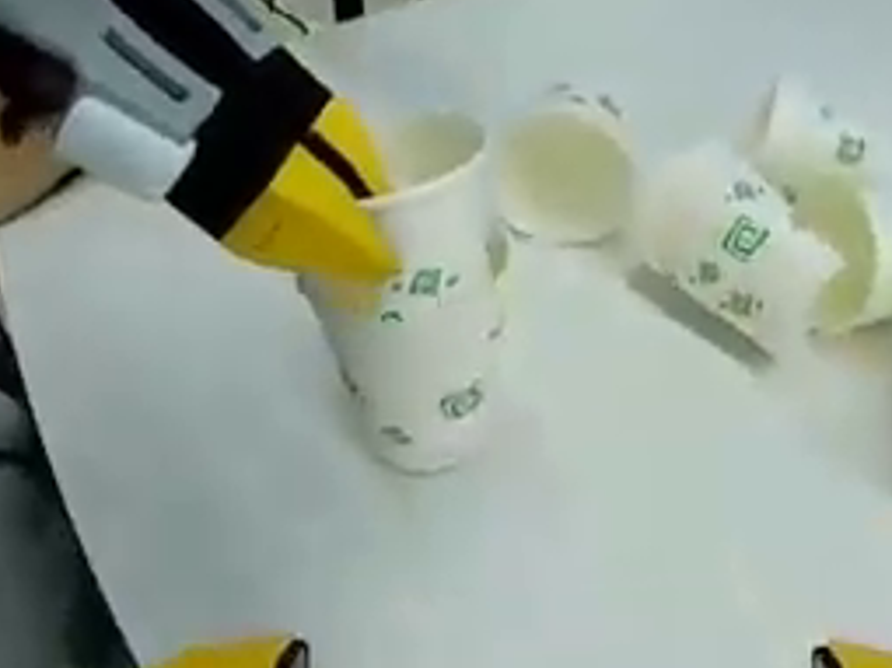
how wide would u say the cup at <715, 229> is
About 2 in
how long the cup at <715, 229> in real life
About 4 in
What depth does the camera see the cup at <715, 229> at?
About 12 in
